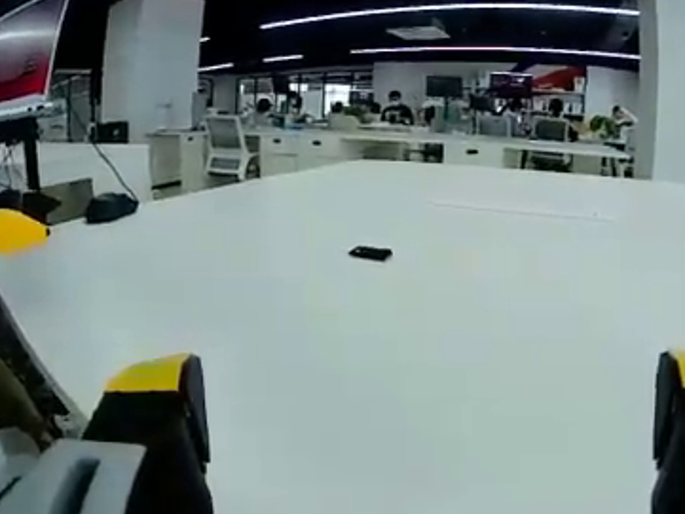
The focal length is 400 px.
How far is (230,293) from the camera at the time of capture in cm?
33.7

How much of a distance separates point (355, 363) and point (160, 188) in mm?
4720

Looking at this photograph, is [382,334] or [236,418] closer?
[236,418]

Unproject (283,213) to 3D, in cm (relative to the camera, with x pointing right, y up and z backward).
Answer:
(-9.0, 6.3, -60.0)

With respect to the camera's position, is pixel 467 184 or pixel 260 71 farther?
pixel 260 71

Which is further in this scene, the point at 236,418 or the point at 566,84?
the point at 566,84

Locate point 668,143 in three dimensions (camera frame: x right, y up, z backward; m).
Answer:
(2.205, 0.715, -1.975)

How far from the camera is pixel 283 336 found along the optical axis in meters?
0.28

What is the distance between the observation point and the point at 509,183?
0.86 m

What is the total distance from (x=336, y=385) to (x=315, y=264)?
181mm

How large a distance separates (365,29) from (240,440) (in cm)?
561.1

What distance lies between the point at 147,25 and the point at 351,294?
5.17m

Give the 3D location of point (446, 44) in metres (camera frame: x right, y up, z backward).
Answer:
(1.308, 2.819, -4.638)

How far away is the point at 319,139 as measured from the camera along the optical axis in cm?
309.3

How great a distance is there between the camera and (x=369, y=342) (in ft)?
0.89

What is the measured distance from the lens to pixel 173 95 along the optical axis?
4466 mm

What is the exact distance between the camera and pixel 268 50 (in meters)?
5.33

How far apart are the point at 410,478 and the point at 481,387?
85 mm

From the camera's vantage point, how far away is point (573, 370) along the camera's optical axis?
222 mm

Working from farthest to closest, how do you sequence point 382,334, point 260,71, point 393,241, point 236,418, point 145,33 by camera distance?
point 260,71, point 145,33, point 393,241, point 382,334, point 236,418

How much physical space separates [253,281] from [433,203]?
1.256ft

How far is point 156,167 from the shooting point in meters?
4.32

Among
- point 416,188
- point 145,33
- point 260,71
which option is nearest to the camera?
point 416,188
